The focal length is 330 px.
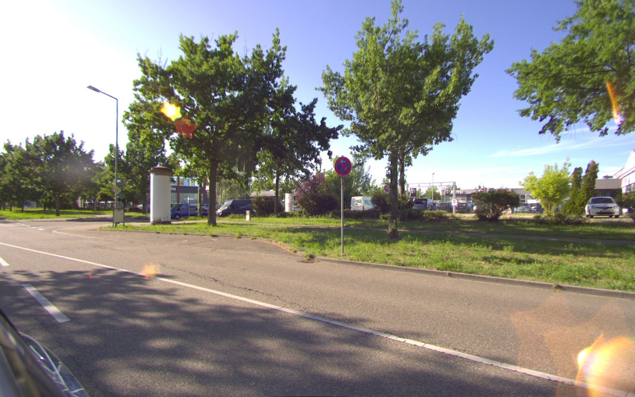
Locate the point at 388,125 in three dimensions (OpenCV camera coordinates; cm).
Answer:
(263, -241, 1144)

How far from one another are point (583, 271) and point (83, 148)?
2068 inches

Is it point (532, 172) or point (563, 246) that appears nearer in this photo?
point (563, 246)

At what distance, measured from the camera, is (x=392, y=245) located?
11.1 meters

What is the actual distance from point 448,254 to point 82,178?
45463 millimetres

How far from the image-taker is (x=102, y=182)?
53.8 metres

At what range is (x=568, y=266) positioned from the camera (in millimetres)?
7750

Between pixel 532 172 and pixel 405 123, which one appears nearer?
pixel 405 123

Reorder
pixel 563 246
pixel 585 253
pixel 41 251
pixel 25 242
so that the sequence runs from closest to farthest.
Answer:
pixel 585 253 → pixel 563 246 → pixel 41 251 → pixel 25 242

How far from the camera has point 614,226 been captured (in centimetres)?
1519

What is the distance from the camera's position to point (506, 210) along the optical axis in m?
18.2

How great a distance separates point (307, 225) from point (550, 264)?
15868 millimetres

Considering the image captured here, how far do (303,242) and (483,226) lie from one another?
10.7 metres

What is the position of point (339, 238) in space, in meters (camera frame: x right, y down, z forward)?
(1.10, 1.60, 13.41)

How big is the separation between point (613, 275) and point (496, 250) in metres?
3.10

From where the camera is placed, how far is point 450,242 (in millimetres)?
11857

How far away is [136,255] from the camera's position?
10489 mm

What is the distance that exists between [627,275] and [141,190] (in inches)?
1970

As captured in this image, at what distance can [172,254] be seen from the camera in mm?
10874

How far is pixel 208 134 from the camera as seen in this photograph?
19992 mm

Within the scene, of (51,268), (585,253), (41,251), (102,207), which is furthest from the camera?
(102,207)

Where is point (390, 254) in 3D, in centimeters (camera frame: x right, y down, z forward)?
(230, 162, 971)
